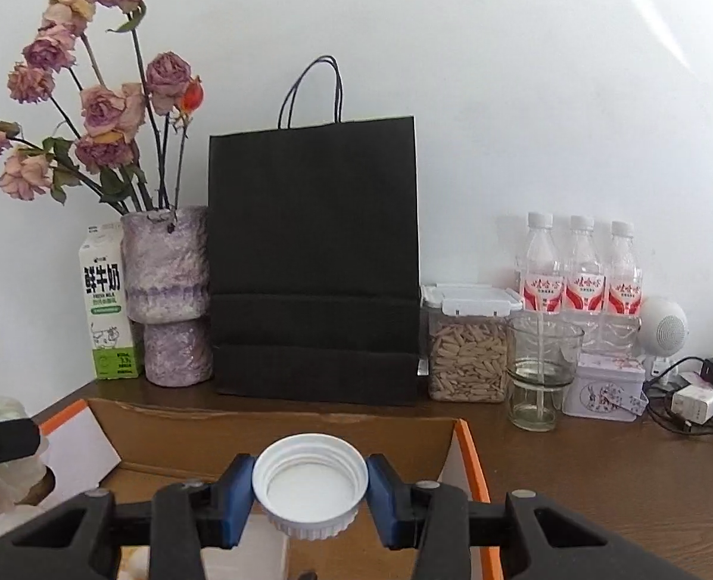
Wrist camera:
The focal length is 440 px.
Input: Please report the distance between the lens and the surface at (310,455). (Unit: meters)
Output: Around 0.128 m.
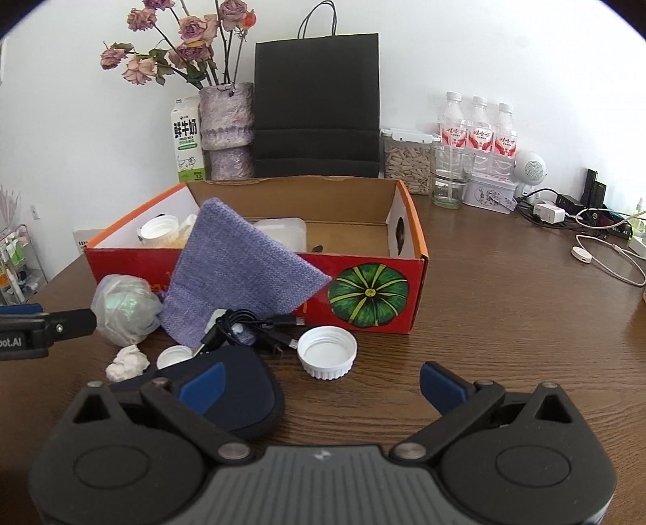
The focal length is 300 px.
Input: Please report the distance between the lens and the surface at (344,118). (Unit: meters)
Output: Around 0.498 m.
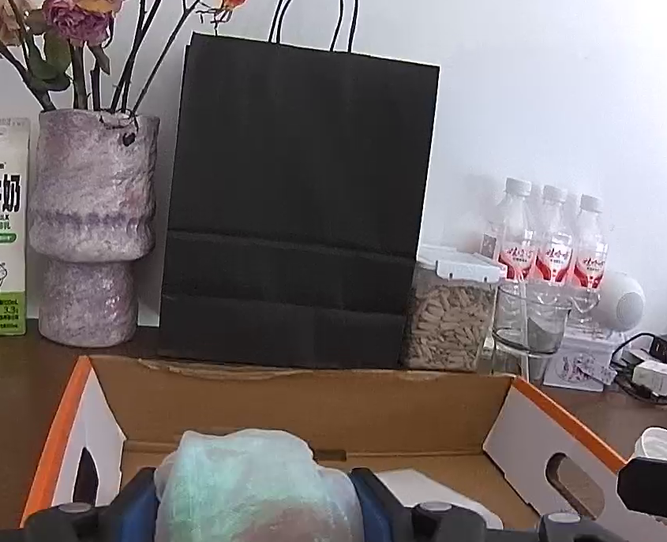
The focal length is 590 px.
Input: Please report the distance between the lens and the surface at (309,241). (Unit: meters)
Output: Around 0.588 m.
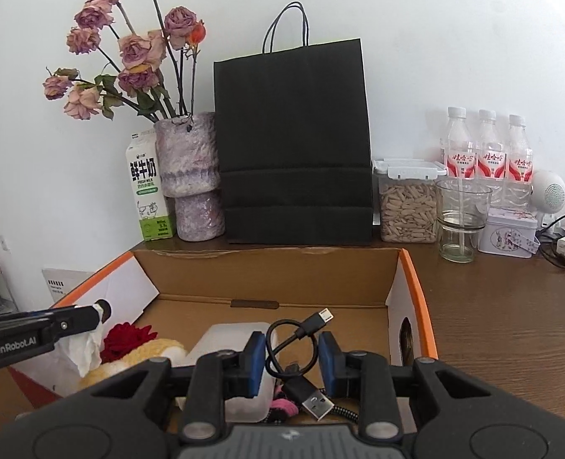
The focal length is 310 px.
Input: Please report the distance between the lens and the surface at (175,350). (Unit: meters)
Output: Around 0.206 m.
